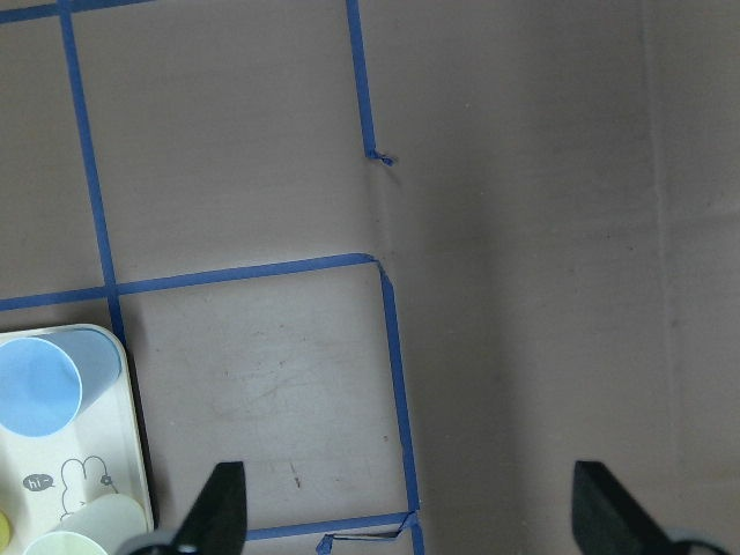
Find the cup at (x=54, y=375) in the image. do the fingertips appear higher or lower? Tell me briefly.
The fingertips are lower in the image.
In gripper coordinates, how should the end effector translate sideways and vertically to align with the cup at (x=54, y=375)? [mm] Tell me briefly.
Move 290 millimeters to the left and 59 millimeters down.
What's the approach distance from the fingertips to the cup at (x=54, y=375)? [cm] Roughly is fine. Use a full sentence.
Along where the gripper points, the separation between its tips and the cup at (x=54, y=375) is 30 centimeters.
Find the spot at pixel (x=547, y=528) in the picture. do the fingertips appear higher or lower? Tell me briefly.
In the picture, the fingertips appear higher than the spot at pixel (x=547, y=528).
